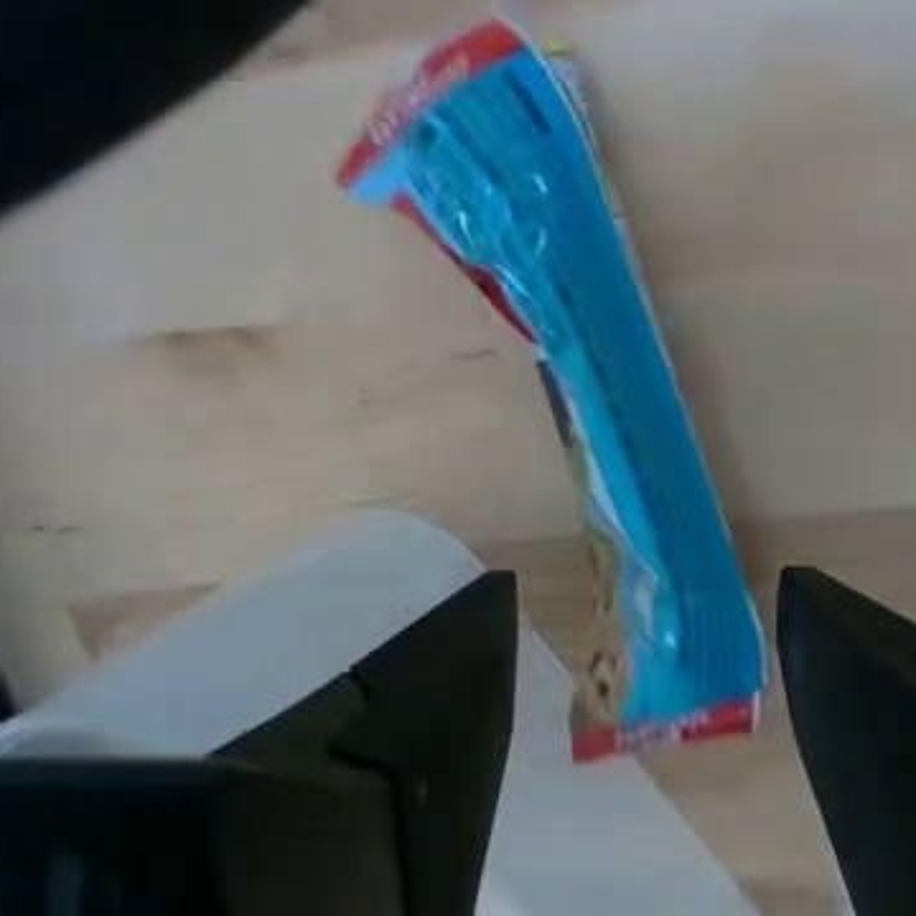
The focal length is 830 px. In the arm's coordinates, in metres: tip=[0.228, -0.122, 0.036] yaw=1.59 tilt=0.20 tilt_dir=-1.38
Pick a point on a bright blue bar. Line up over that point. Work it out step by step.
Bright blue bar: at (571, 418)
Spot straight below the gripper: (676, 516)
Gap right in the picture ≈ -0.018 m
Gap up in the picture ≈ 0.016 m
Picture right, in the arm's axes = (cos(yaw), sin(yaw)) = (cos(1.59), sin(1.59)) = (-0.019, 1.000)
Picture up, in the arm's axes = (-sin(yaw), cos(yaw)) = (-1.000, -0.019)
Move = gap right * picture right + gap up * picture up = -0.018 * (-0.019, 1.000) + 0.016 * (-1.000, -0.019) = (-0.016, -0.018) m
Goal = tip + move = (0.228, -0.122) + (-0.016, -0.018) = (0.212, -0.140) m
Distance to move = sqrt((-0.016)^2 + (-0.018)^2) = 0.024 m
Lined up to begin with (within 0.02 m)? 0.024 >= 0.02, so no
